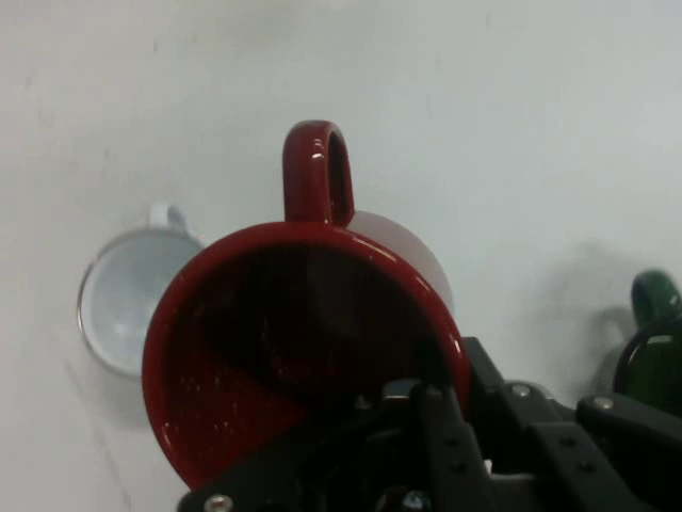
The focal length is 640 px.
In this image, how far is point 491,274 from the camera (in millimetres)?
402

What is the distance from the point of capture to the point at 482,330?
39.6 cm

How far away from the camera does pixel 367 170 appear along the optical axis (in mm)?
426

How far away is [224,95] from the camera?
18.07 inches

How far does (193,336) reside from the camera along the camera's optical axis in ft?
0.638

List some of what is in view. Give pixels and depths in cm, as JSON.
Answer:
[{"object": "small white mug", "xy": [123, 300], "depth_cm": 39.5}]

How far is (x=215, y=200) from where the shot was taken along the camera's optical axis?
0.441m

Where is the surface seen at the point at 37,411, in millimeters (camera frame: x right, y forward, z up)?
(-204, 437, -105)

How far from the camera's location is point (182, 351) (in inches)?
7.46

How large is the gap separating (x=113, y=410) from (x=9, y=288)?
0.118m

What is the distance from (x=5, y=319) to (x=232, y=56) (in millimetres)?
244

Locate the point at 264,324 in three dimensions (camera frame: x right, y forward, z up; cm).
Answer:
(-2.7, 22.8, -2.5)

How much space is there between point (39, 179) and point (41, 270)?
0.066 metres

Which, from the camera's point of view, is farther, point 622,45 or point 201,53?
point 201,53

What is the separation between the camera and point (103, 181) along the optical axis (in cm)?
45.8

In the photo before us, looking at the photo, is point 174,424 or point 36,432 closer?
point 174,424

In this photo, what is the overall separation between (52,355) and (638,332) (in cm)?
36.7

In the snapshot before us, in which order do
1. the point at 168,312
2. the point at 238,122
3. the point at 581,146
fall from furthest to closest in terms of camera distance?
the point at 238,122 → the point at 581,146 → the point at 168,312
